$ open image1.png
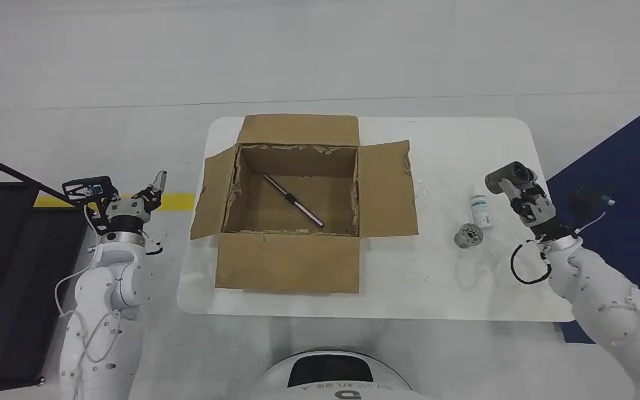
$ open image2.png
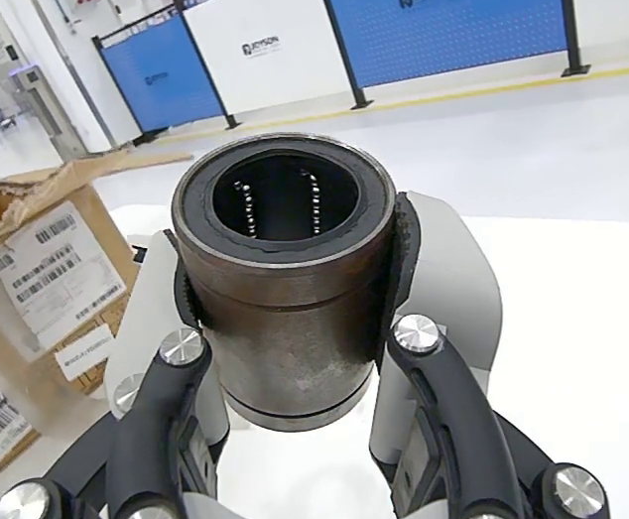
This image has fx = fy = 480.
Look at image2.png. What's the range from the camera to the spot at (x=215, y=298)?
10 cm
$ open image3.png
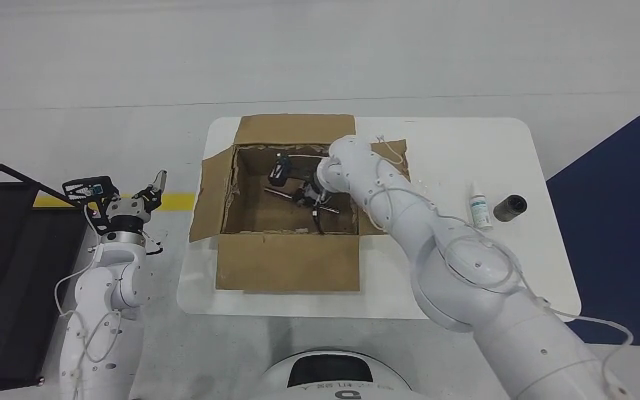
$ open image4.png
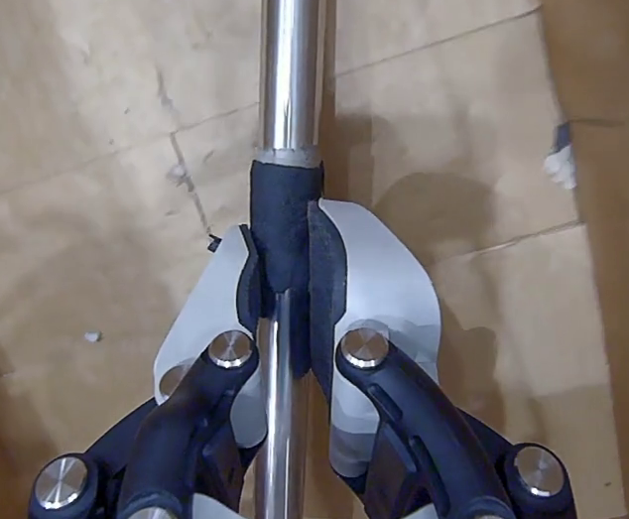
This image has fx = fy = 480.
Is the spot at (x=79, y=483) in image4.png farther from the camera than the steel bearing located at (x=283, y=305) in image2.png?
no
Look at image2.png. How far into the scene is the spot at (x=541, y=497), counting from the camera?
7 cm
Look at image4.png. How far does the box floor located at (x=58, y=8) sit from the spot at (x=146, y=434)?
12 cm
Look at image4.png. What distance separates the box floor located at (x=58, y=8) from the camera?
13 cm
